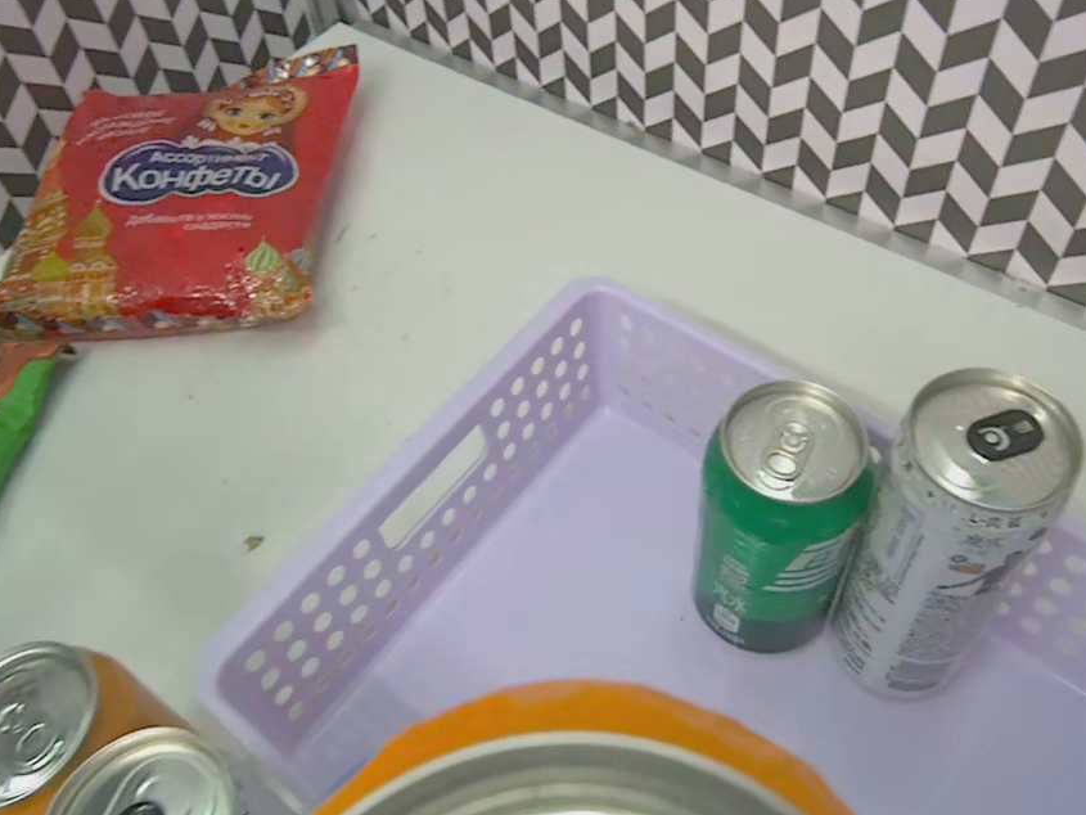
Q1. Cutting a strip off one side of this photo to lose the green can seen at (788, 481) but keep the silver-white can seen at (985, 464), which side should I cut, left or right?
(a) right
(b) left
A1. b

Q2. Listing them right to left as the camera sees them, which should I name first, the silver-white can seen at (985, 464) or the green can seen at (788, 481)?
(a) the silver-white can
(b) the green can
A2. a

